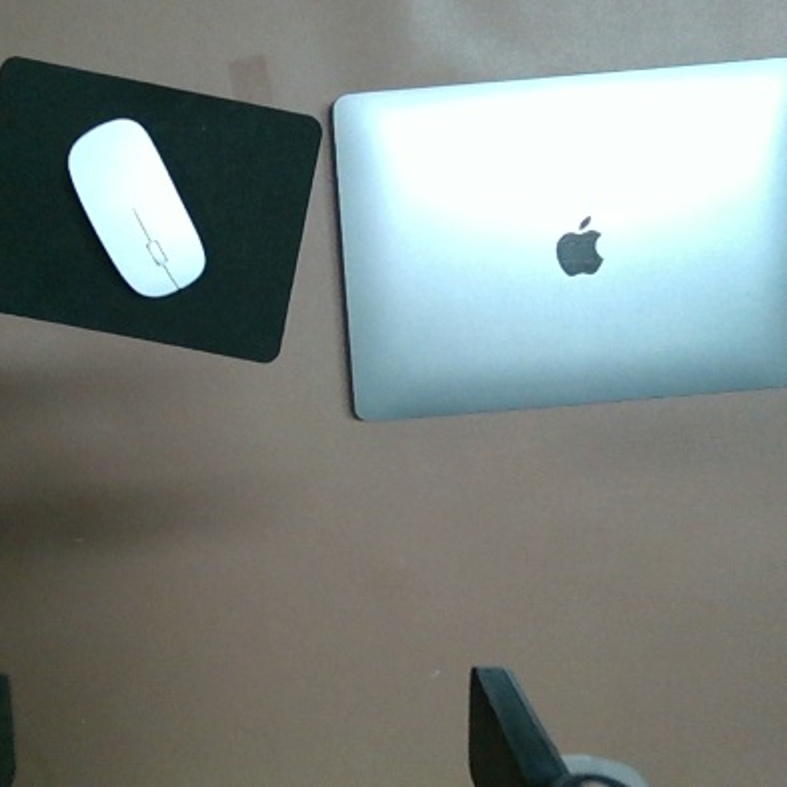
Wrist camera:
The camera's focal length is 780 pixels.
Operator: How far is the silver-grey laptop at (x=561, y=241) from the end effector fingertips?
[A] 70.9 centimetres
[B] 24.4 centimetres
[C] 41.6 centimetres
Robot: [C] 41.6 centimetres
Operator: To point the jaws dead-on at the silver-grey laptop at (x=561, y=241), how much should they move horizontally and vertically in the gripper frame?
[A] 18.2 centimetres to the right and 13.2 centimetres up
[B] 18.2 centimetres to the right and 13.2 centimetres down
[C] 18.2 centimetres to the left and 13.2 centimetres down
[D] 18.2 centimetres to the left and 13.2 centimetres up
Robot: [A] 18.2 centimetres to the right and 13.2 centimetres up
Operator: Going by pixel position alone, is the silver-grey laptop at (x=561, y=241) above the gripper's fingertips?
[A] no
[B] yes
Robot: [B] yes
